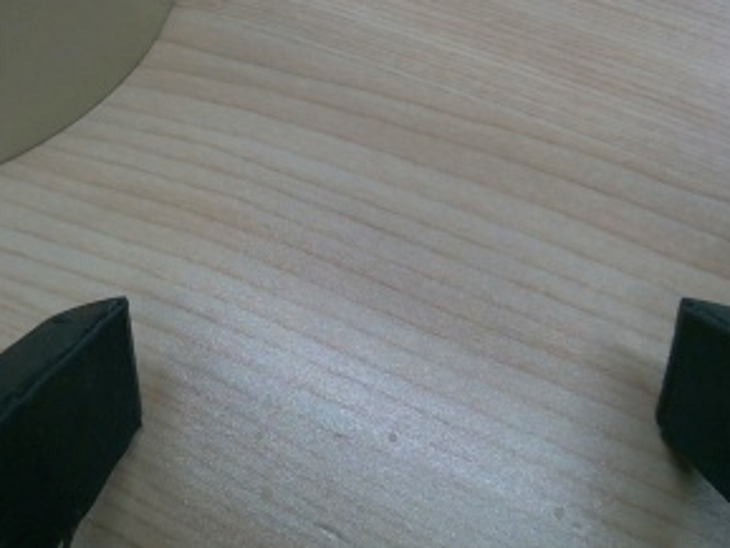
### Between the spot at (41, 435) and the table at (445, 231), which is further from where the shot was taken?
The table at (445, 231).

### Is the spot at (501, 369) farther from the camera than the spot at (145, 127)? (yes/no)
No.

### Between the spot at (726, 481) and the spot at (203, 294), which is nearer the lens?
The spot at (726, 481).

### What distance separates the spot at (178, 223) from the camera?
11.5 cm.

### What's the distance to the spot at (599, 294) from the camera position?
11.0 cm.

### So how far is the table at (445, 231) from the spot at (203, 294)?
5.1 cm.

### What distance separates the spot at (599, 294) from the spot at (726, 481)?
4.2 cm.

